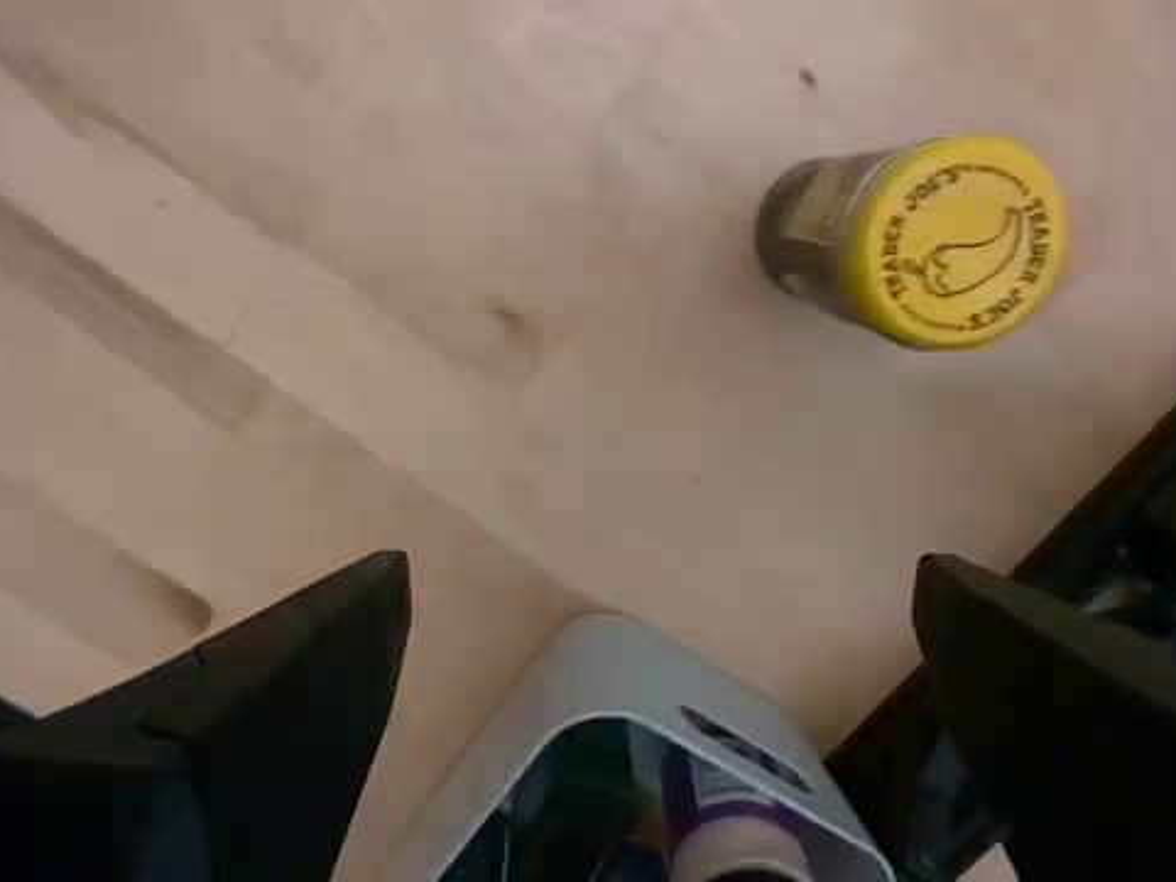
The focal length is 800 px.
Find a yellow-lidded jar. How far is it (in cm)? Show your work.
Location: (915, 238)
Edges: (911, 145), (911, 346)
Apparent size = 346 - 145 = 201 px
Real size ~ 4.5 cm
Depth = focal length * real size / apparent size = 800 * 4.5 / 201 = 17.9 cm
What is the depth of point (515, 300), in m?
0.286
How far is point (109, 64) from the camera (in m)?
0.260
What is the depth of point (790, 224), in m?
0.247
